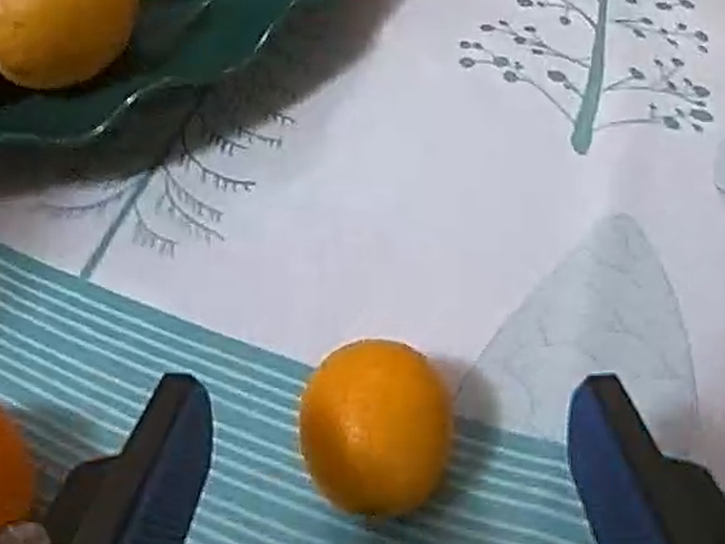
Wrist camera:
How wide is the lone small orange located at [372, 442], for grasping purposes (cm)?
Answer:
3.1
